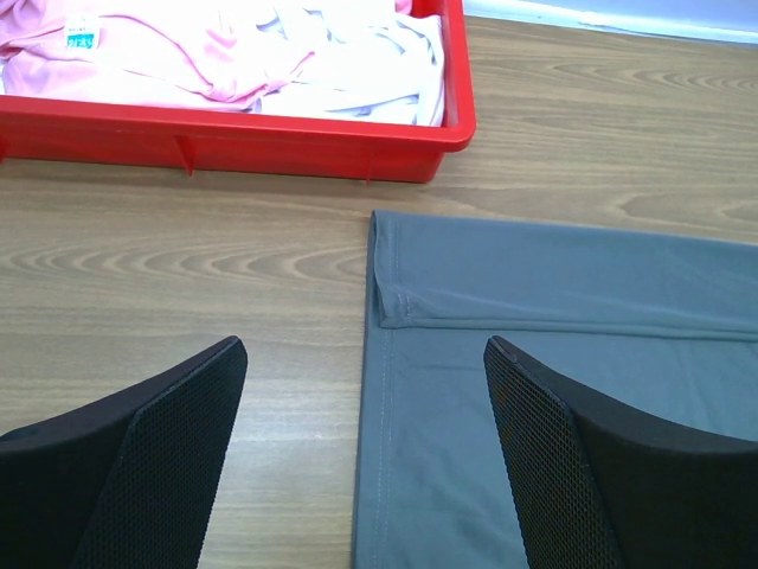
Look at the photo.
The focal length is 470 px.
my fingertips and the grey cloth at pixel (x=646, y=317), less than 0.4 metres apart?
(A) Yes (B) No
A
